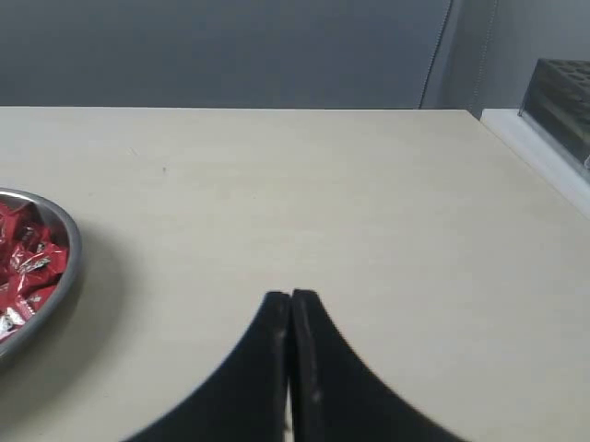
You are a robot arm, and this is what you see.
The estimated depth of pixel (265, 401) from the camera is 2.7 inches.
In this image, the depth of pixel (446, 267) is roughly 16.0 inches.
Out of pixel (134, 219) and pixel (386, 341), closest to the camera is pixel (386, 341).
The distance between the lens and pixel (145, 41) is 33.8 inches.
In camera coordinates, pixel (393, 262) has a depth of 16.1 inches.
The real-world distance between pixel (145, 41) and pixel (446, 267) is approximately 27.9 inches.
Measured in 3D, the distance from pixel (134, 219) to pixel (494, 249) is 13.5 inches.
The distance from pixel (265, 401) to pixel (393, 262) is 13.9 inches.
